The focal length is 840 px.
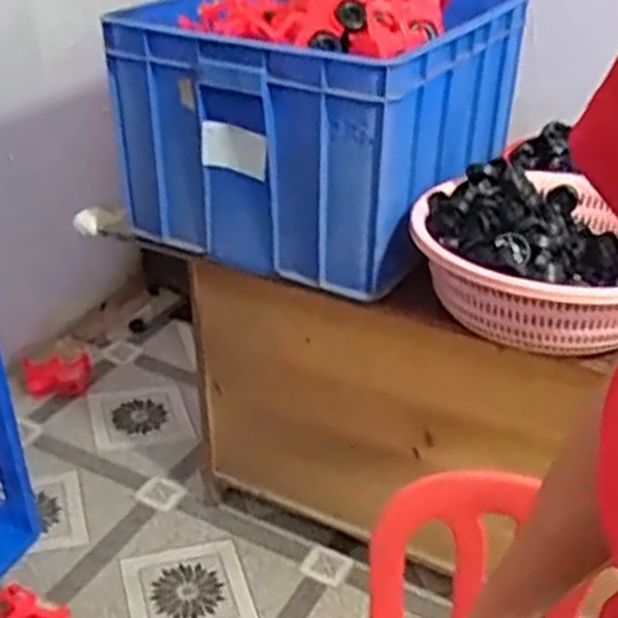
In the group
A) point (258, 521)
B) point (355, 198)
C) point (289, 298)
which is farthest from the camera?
point (258, 521)

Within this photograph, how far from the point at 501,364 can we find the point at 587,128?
99.1 centimetres

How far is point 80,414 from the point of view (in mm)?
1967

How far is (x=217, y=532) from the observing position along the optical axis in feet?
5.523

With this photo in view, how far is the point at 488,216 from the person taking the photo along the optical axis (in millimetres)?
1163

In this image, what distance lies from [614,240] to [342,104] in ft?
1.505

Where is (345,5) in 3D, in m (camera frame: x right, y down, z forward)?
(0.055, -0.460, 1.296)

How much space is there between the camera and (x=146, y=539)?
166.9 cm

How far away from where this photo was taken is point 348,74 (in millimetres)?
1108

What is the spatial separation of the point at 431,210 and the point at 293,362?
413 mm

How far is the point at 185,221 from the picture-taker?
1.357 m

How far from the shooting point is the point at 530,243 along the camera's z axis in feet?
3.689

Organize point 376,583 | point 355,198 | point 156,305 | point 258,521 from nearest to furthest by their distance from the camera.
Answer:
1. point 376,583
2. point 355,198
3. point 258,521
4. point 156,305

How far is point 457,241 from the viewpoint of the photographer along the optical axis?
113.2 centimetres

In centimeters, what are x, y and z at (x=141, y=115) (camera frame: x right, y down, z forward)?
(-25.2, -29.1, 128.2)

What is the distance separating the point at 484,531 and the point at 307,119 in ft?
1.948

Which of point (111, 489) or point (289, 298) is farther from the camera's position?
point (111, 489)

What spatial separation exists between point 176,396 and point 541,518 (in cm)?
160.6

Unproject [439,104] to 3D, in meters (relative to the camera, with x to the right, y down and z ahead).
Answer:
(0.194, -0.305, 1.268)

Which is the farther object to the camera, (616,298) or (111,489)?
(111,489)

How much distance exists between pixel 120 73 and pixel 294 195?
31.7 centimetres

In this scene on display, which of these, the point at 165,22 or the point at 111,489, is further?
the point at 111,489

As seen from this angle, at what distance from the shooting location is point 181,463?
1857mm
